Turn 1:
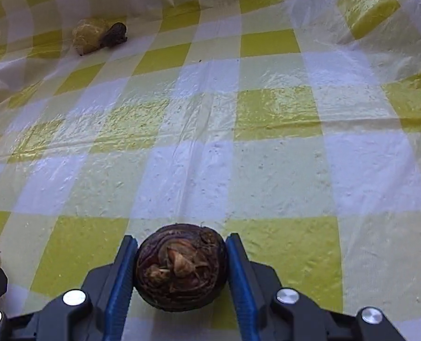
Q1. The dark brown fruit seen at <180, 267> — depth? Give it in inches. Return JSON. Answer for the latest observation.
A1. {"result_in": 3.9}

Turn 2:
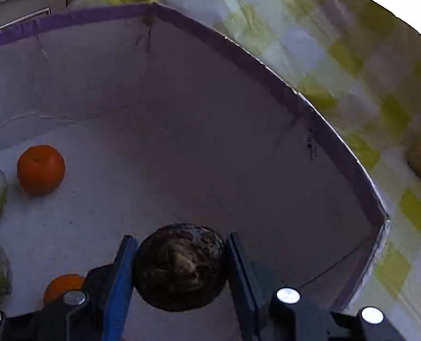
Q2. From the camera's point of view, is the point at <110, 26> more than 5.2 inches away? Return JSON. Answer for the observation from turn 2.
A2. {"result": true}

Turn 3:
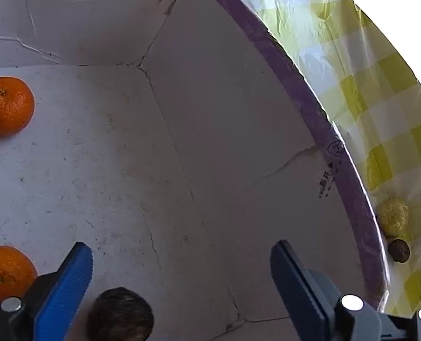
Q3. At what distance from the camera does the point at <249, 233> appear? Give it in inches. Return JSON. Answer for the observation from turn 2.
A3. {"result_in": 9.0}

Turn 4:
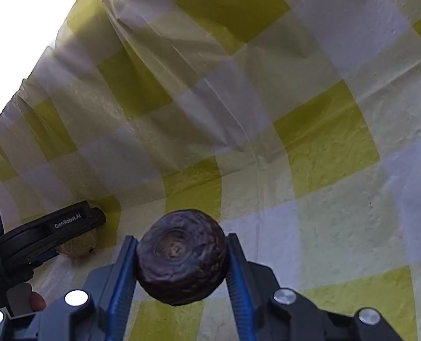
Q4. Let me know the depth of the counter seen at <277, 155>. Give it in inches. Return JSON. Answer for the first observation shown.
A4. {"result_in": 6.6}

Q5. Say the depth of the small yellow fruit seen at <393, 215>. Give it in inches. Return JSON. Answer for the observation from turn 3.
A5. {"result_in": 14.5}

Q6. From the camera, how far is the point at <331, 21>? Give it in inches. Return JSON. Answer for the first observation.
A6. {"result_in": 9.4}

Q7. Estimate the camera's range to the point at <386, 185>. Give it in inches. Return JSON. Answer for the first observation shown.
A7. {"result_in": 5.3}

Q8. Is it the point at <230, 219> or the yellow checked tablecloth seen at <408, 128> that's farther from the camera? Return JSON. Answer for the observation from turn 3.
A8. {"result": "yellow checked tablecloth seen at <408, 128>"}

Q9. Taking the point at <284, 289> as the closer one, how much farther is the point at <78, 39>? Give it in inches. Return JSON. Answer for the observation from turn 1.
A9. {"result_in": 11.0}

